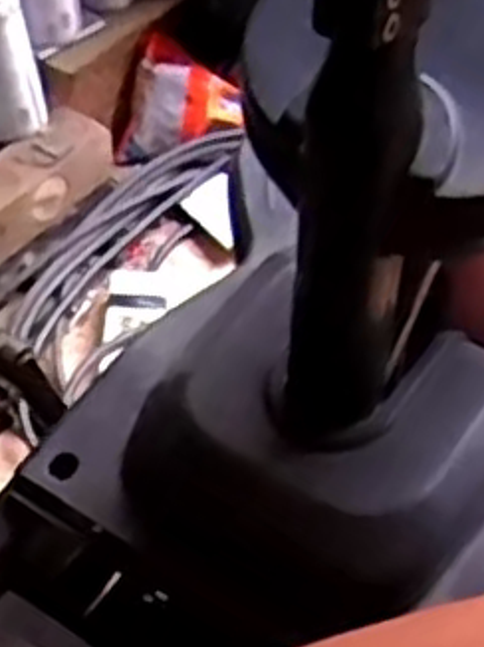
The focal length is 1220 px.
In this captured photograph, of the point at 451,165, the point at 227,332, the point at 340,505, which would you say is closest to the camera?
the point at 451,165

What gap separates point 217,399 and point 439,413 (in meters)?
0.105

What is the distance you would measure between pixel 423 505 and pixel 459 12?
0.705 ft

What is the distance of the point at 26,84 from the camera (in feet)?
3.592

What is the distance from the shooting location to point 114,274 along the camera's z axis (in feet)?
3.703

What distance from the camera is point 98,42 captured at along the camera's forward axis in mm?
1187

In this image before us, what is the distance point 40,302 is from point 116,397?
1.836 feet

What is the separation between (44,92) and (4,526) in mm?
609

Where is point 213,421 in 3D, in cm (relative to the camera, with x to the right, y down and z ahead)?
(-1.3, 4.6, 56.4)

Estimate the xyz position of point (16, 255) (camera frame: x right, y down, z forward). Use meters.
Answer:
(-0.204, -0.062, 1.109)

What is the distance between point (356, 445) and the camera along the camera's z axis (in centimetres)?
55.2

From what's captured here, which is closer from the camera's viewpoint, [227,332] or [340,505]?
[340,505]

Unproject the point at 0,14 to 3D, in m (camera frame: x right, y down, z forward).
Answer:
(-0.206, -0.264, 1.044)

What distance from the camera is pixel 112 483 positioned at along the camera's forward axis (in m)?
0.577

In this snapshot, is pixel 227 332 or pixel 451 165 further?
pixel 227 332

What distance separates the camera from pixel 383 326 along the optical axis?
52.8 cm

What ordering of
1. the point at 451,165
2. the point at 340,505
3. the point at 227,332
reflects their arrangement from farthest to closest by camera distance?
the point at 227,332 → the point at 340,505 → the point at 451,165

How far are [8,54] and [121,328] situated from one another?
25.9 cm

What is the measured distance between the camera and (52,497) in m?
0.583

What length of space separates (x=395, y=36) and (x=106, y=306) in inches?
28.95

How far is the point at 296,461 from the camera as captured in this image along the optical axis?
0.546 meters

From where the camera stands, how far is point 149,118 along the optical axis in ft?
4.041
